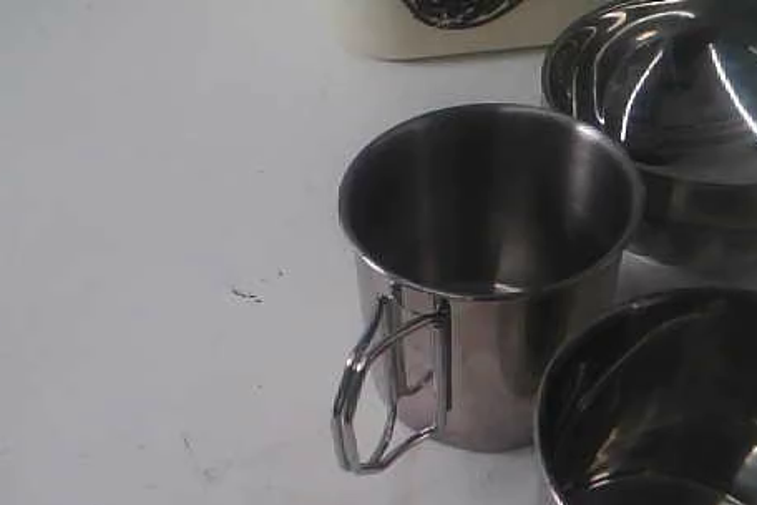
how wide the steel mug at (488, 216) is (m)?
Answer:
0.066 meters.
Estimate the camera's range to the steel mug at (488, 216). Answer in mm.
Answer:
281 millimeters.
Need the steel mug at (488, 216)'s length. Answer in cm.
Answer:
10.5 centimeters.
